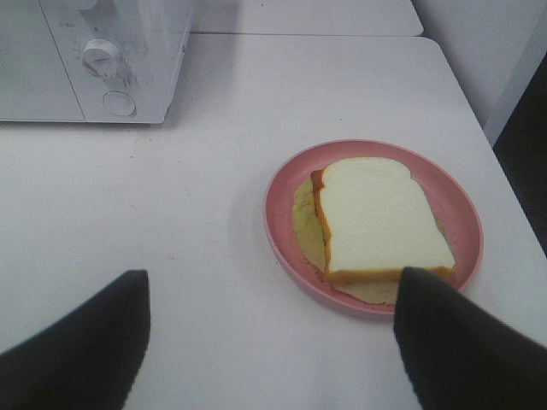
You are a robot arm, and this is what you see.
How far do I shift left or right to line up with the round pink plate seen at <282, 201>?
right 1.6 cm

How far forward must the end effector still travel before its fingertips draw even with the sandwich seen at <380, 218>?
25.0 cm

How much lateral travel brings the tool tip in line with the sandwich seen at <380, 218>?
right 10.3 cm

